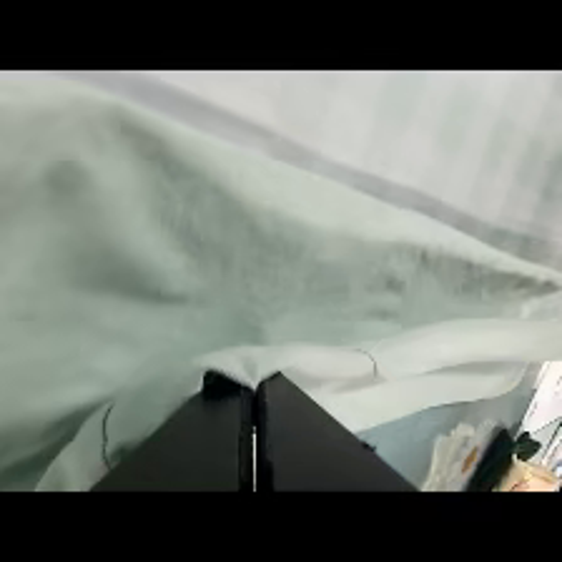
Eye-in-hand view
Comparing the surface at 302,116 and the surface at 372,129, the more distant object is the surface at 372,129.
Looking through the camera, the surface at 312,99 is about 0.277 m away.
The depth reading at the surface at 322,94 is 0.280 m.
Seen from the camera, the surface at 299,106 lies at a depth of 0.273 m.
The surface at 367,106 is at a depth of 0.307 m.
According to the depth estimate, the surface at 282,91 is 0.262 m from the camera.
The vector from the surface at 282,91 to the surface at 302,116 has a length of 0.018 m.
